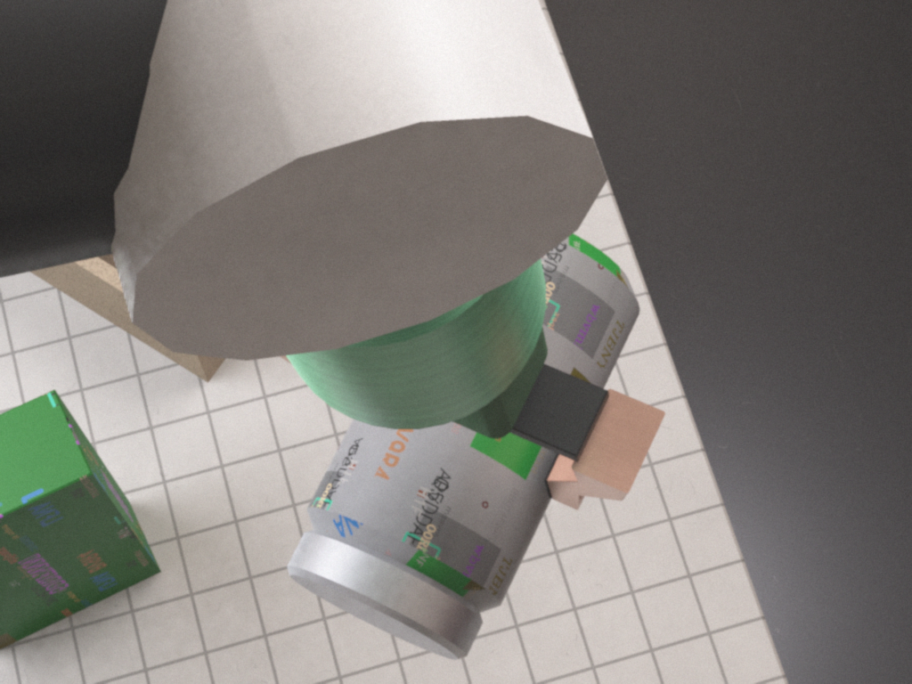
more remote of the point at x=593, y=476 and the point at x=148, y=223 ... the point at x=593, y=476
more remote of the point at x=333, y=308 and the point at x=127, y=564 ... the point at x=127, y=564
the point at x=381, y=272 z distance from camera ... 11 inches
range to the point at x=569, y=199 ... 11 inches
